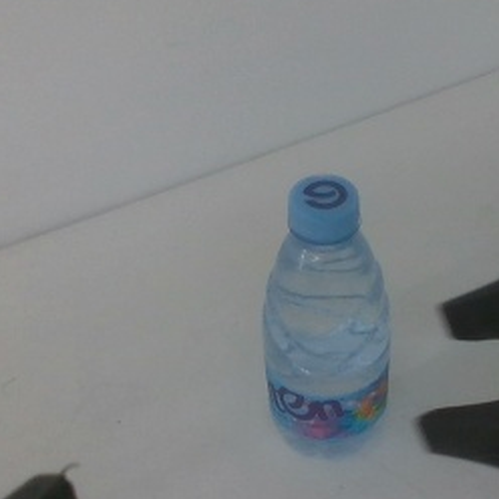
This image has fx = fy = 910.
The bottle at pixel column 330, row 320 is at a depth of 42.1 cm.
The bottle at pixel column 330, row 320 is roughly 6.1 cm across.
